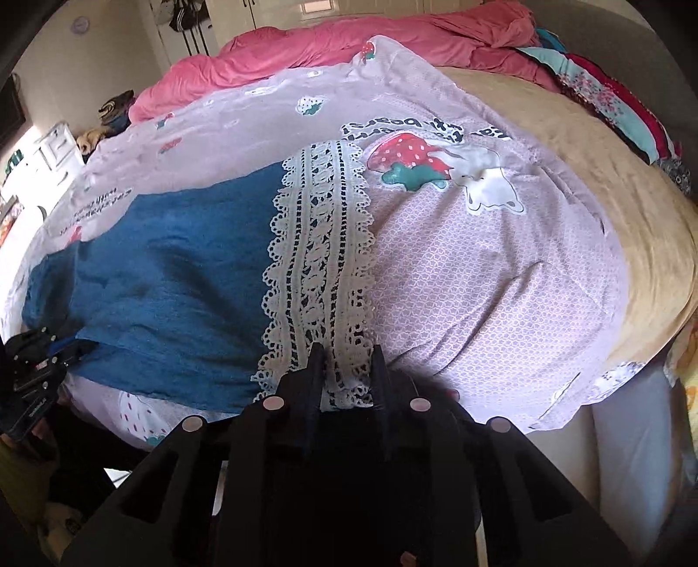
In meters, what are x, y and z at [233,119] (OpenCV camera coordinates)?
(-0.212, -0.314, 0.397)

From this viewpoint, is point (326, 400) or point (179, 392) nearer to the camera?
point (326, 400)

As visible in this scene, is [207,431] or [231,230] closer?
[207,431]

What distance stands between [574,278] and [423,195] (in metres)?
0.14

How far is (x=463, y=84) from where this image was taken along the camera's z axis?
1.434 feet

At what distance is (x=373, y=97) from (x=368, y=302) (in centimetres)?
36.0

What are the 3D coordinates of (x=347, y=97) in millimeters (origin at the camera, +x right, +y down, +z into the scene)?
(1, -309, 357)

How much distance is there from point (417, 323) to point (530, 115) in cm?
50.3

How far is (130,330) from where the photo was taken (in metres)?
0.16

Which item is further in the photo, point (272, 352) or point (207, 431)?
point (272, 352)

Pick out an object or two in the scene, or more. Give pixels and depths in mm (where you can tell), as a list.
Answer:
- white lace hem (319, 244)
- pink strawberry-print sheet (480, 271): 162 mm

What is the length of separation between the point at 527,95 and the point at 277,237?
73.3 centimetres

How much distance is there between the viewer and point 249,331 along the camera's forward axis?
0.512 ft

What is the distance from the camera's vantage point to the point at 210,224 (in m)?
0.21

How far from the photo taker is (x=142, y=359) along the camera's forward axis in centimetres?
15.7

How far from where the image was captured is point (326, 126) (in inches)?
12.11

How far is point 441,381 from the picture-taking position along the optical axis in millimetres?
144

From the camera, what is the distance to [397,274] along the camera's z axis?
16.0 cm
